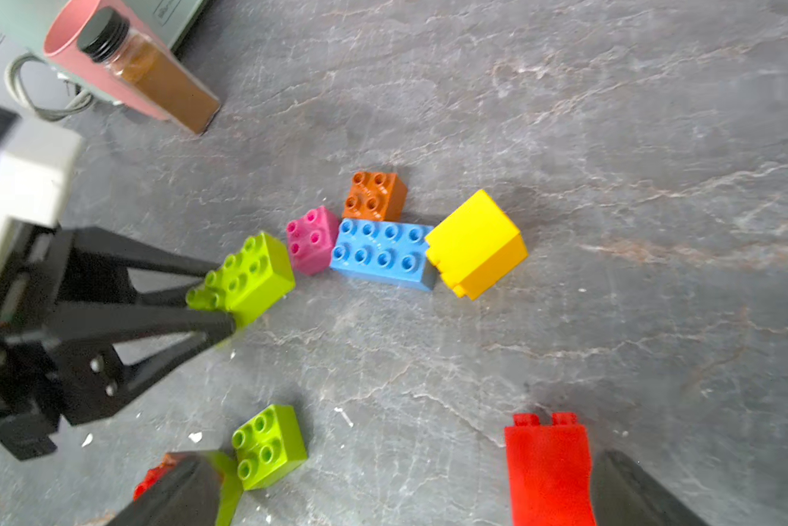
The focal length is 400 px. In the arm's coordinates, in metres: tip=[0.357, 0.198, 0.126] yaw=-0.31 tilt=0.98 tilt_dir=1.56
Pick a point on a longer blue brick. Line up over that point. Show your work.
Longer blue brick: pixel (380, 250)
Where the gripper would land: (501, 463)
Offset right in the picture ≈ -0.057 m
Offset up in the picture ≈ 0.105 m
Picture right, in the arm's axes = (cos(yaw), sin(yaw)) = (cos(-0.31), sin(-0.31)) = (0.952, -0.305)
Picture up, in the arm's axes = (-sin(yaw), cos(yaw)) = (0.305, 0.952)
Move = offset right × picture right + offset up × picture up = -0.057 × (0.952, -0.305) + 0.105 × (0.305, 0.952) = (-0.022, 0.117) m
Target = tip + move = (0.357, 0.198) + (-0.022, 0.117) = (0.335, 0.315) m
Distance to move = √((-0.022)² + 0.117²) = 0.119 m
Lined up before the move (within 0.02 m)? 0.119 ≥ 0.02, so no
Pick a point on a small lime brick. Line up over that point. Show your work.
Small lime brick: pixel (269, 438)
Where the gripper would land: (501, 463)
Offset right in the picture ≈ -0.125 m
Offset up in the picture ≈ 0.010 m
Picture right, in the arm's axes = (cos(yaw), sin(yaw)) = (cos(-0.31), sin(-0.31)) = (0.952, -0.305)
Picture up, in the arm's axes = (-sin(yaw), cos(yaw)) = (0.305, 0.952)
Move = offset right × picture right + offset up × picture up = -0.125 × (0.952, -0.305) + 0.010 × (0.305, 0.952) = (-0.116, 0.048) m
Target = tip + move = (0.357, 0.198) + (-0.116, 0.048) = (0.241, 0.246) m
Distance to move = √((-0.116)² + 0.048²) = 0.126 m
Lined up before the move (within 0.02 m)? 0.126 ≥ 0.02, so no
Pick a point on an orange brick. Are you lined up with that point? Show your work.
Orange brick: pixel (376, 198)
Where the gripper would land: (501, 463)
Offset right in the picture ≈ -0.058 m
Offset up in the picture ≈ 0.136 m
Picture right, in the arm's axes = (cos(yaw), sin(yaw)) = (cos(-0.31), sin(-0.31)) = (0.952, -0.305)
Picture up, in the arm's axes = (-sin(yaw), cos(yaw)) = (0.305, 0.952)
Move = offset right × picture right + offset up × picture up = -0.058 × (0.952, -0.305) + 0.136 × (0.305, 0.952) = (-0.014, 0.147) m
Target = tip + move = (0.357, 0.198) + (-0.014, 0.147) = (0.343, 0.345) m
Distance to move = √((-0.014)² + 0.147²) = 0.148 m
Lined up (within 0.02 m)? 0.148 ≥ 0.02, so no
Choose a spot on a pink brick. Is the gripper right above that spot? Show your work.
Pink brick: pixel (313, 230)
Where the gripper would land: (501, 463)
Offset right in the picture ≈ -0.107 m
Offset up in the picture ≈ 0.127 m
Picture right, in the arm's axes = (cos(yaw), sin(yaw)) = (cos(-0.31), sin(-0.31)) = (0.952, -0.305)
Picture up, in the arm's axes = (-sin(yaw), cos(yaw)) = (0.305, 0.952)
Move = offset right × picture right + offset up × picture up = -0.107 × (0.952, -0.305) + 0.127 × (0.305, 0.952) = (-0.063, 0.154) m
Target = tip + move = (0.357, 0.198) + (-0.063, 0.154) = (0.294, 0.352) m
Distance to move = √((-0.063)² + 0.154²) = 0.166 m
Lined up (within 0.02 m)? 0.166 ≥ 0.02, so no
